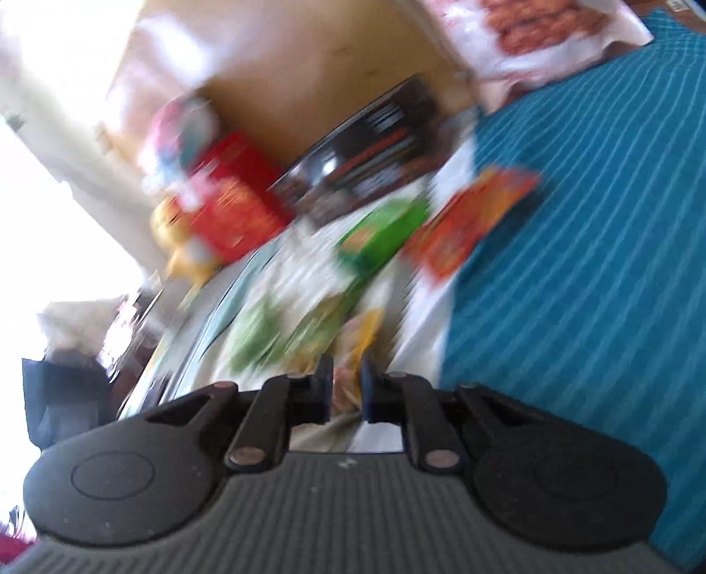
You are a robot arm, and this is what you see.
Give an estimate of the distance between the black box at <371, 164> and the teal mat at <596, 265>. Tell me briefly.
Around 25.2 centimetres.
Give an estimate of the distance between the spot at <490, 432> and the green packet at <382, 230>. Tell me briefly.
Around 18.9 centimetres.
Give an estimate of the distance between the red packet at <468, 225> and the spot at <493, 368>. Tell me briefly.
Around 8.7 centimetres.
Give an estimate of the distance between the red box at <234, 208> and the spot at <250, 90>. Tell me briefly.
Around 21.6 centimetres.
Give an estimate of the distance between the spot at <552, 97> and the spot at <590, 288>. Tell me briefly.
Around 20.6 centimetres.
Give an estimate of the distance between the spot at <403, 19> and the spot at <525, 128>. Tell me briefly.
Around 26.3 centimetres.
